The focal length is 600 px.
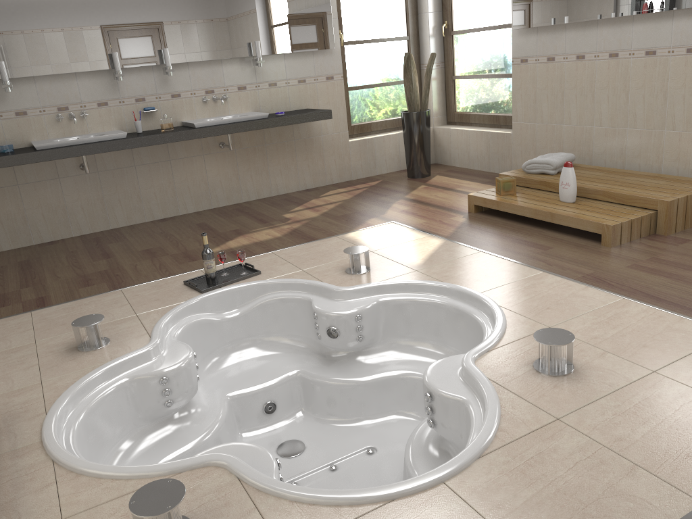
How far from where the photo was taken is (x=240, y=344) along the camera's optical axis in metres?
3.49

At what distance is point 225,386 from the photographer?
10.5 feet

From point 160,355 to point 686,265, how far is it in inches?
108

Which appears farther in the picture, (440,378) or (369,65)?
(369,65)

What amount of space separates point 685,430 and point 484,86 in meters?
4.74

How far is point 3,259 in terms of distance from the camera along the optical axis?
457 centimetres

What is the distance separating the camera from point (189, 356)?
9.27ft

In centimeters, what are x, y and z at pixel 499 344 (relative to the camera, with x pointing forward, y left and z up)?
(253, -65, -36)

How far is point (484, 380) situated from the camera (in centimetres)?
224

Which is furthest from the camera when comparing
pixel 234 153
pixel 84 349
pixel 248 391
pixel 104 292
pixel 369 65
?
pixel 369 65

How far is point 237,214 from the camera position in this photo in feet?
17.3

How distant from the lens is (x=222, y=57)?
5.23 meters

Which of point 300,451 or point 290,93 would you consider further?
point 290,93

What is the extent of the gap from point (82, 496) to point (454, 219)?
323 cm

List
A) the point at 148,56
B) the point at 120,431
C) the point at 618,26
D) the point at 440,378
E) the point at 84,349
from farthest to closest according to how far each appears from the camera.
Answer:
the point at 148,56 > the point at 618,26 > the point at 84,349 > the point at 120,431 > the point at 440,378

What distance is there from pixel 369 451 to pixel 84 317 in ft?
5.04

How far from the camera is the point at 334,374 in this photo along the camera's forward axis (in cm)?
322

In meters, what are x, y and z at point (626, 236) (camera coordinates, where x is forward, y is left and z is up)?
(3.58, -1.67, 0.14)

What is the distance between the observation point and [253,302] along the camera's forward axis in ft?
11.5

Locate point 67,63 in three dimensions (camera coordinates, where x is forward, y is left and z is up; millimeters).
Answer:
(4658, 2161, 1520)

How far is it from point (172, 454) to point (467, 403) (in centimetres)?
135

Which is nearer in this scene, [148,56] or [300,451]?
[300,451]

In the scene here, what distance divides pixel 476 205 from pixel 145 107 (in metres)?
2.88
